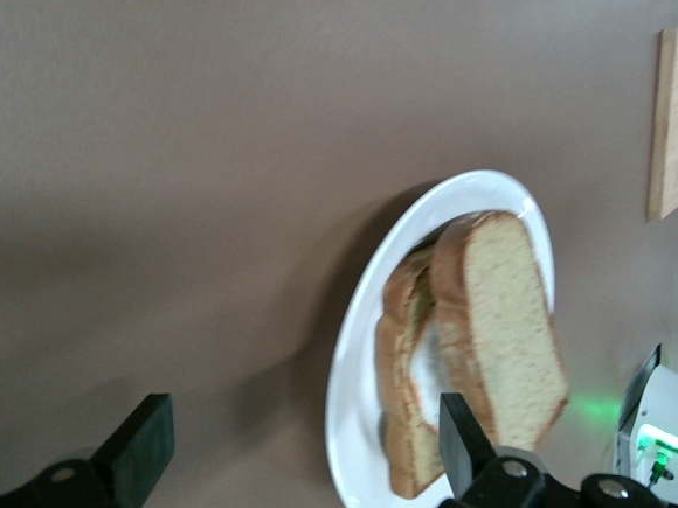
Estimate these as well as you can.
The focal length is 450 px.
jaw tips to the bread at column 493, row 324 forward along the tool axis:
7.3 cm.
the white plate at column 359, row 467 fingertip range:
10.2 cm.
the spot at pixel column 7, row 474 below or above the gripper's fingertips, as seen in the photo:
Below.
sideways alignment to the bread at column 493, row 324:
Right: 9.3 cm.
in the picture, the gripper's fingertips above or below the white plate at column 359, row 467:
Above.
